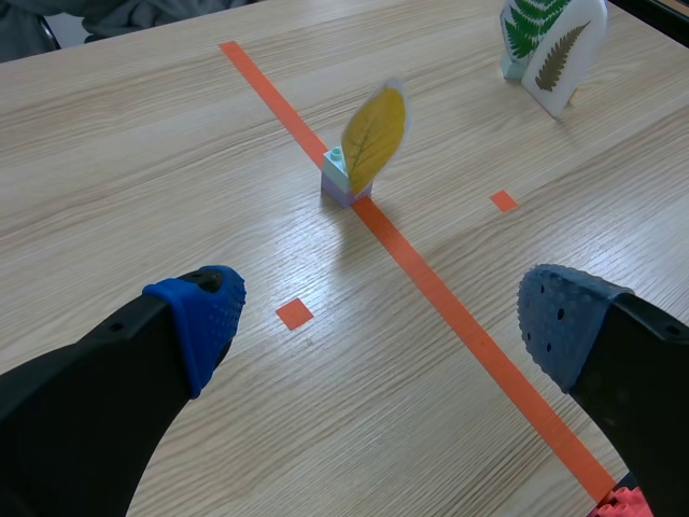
Range to the surface at (649,19)? Around 58.7 cm.
how far away is the surface at (572,197) from the surface at (324,348) Around 26.6 cm.
The surface at (225,473): more than 10 cm from the lens or not? Yes.
Report the point-to-point distance between the surface at (321,325) and the surface at (225,473). Around 11.0 cm.
What's the camera's distance to the surface at (572,197)? Around 38.3 cm.
Who's closer to the camera, the surface at (321,325) or the surface at (550,224)? The surface at (321,325).
Which is the far one, the surface at (205,364) or the surface at (324,348)? The surface at (324,348).
How far do you reckon the surface at (550,224) is from the surface at (205,364)? Around 34.1 cm.
